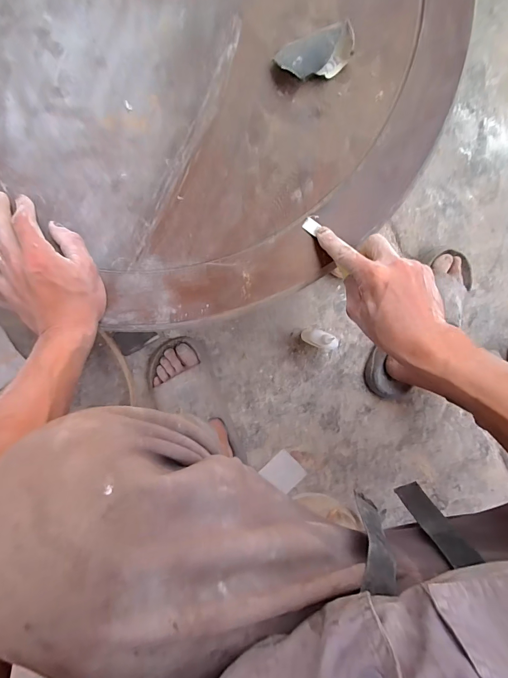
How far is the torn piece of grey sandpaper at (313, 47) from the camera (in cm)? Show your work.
Endpoints: (274, 63), (352, 28)
True size ≈ 9.2 cm
Size in pixels = √((352 - 274)² + (63 - 28)²) = 85 px
Focal length ≈ 340 px
Depth = focal length · true size / size in pixels = 340 · 9.2 / 85 = 36.8 cm
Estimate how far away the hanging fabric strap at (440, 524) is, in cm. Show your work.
Endpoints: (399, 486), (469, 565)
True size ≈ 11.5 cm
Size in pixels = √((469 - 399)² + (565 - 486)²) = 106 px
Depth = focal length · true size / size in pixels = 340 · 11.5 / 106 = 36.9 cm
